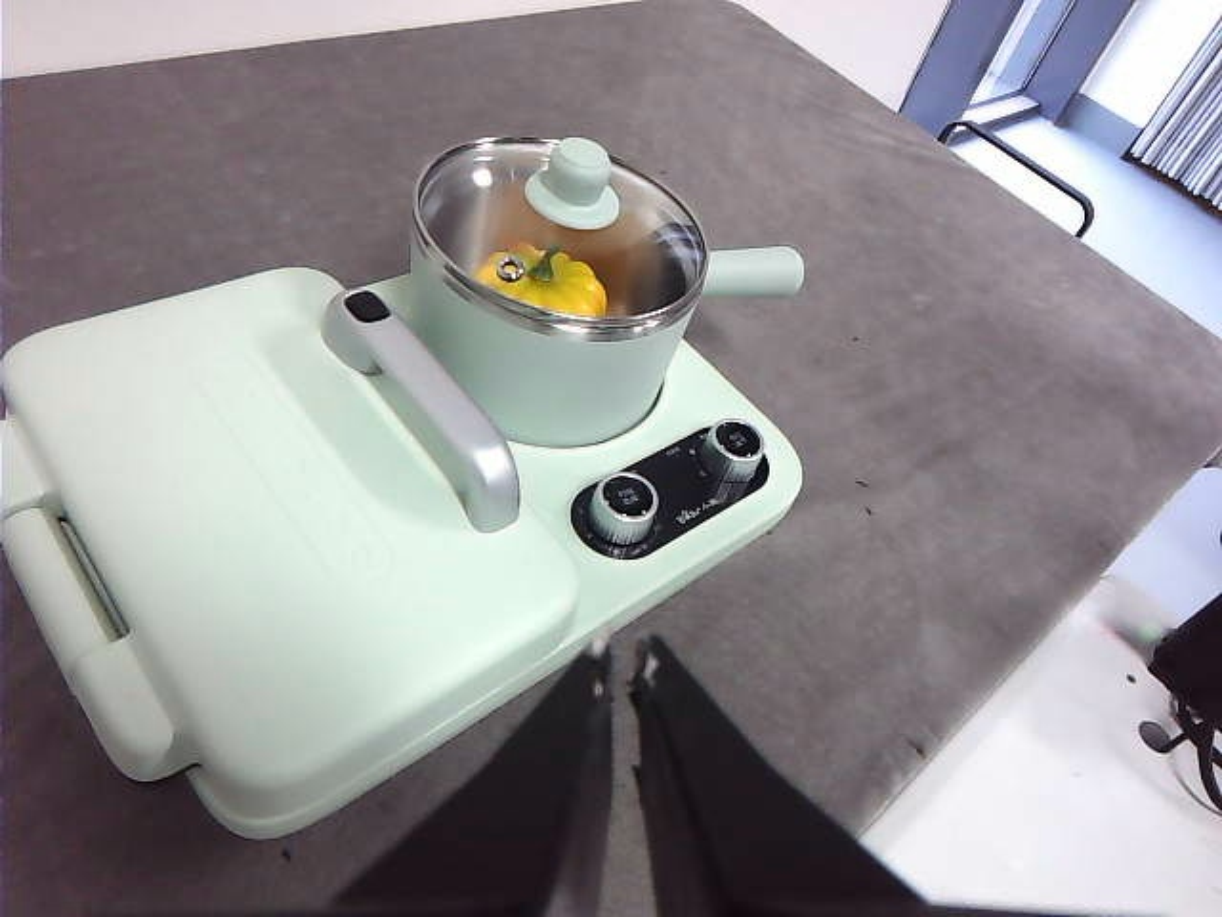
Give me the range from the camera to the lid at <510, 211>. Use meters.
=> about 0.470 m
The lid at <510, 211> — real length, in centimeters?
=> about 15.2 cm
